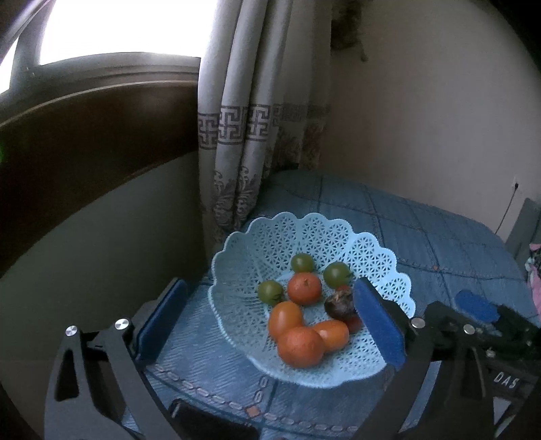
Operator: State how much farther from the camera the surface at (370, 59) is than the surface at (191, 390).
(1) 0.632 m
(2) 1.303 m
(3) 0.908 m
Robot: 1
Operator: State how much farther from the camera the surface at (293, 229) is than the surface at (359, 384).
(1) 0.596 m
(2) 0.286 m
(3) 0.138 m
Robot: 3
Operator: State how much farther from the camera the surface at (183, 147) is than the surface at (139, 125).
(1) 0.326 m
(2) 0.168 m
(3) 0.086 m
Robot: 3
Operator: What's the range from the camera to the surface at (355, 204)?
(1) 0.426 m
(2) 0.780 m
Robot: 1
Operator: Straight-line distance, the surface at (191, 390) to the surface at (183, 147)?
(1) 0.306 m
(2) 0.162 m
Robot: 1
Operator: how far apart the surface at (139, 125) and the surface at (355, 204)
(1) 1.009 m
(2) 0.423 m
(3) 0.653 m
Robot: 2
